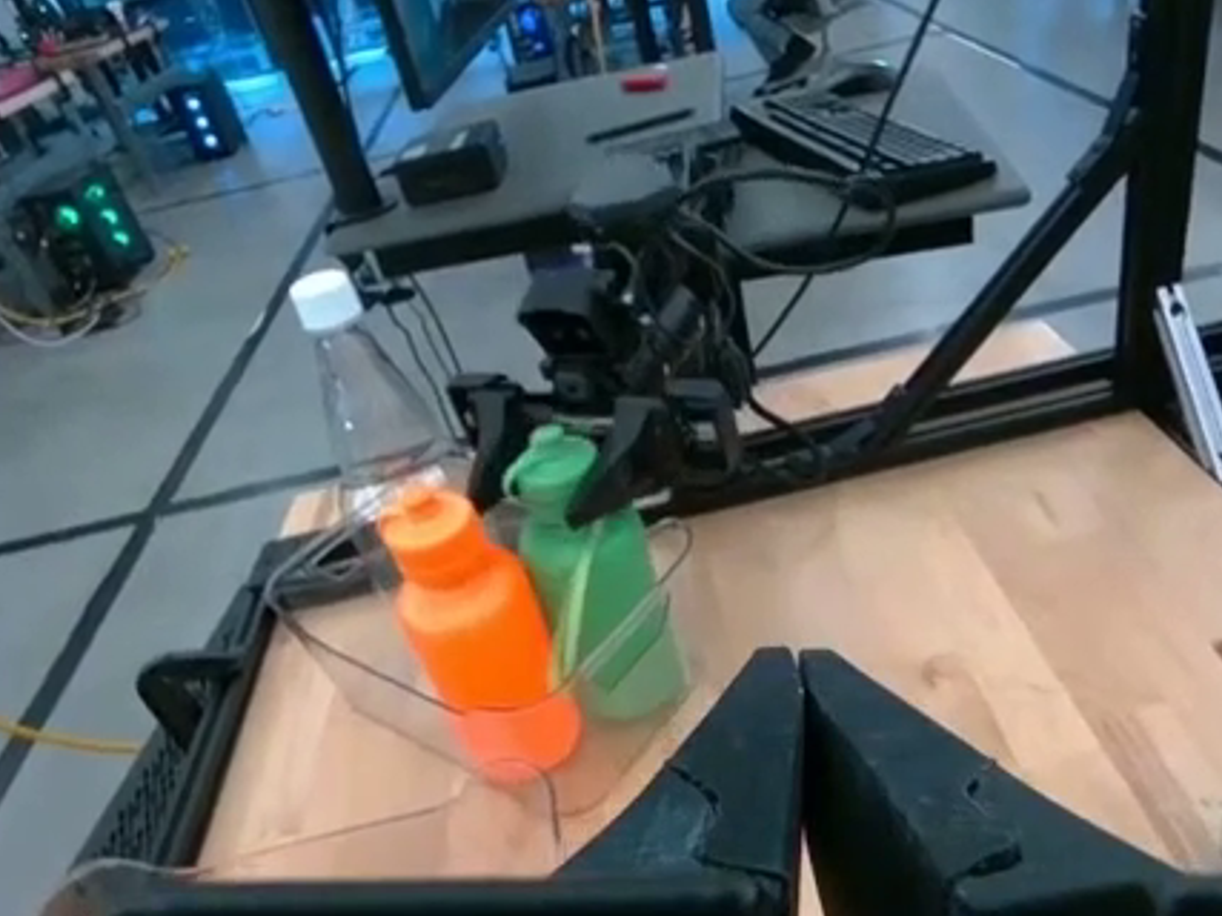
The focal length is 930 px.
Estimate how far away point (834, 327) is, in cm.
257.3
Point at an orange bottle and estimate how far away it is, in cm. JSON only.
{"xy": [467, 614], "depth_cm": 47.8}
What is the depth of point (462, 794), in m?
0.559
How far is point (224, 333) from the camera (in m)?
3.478
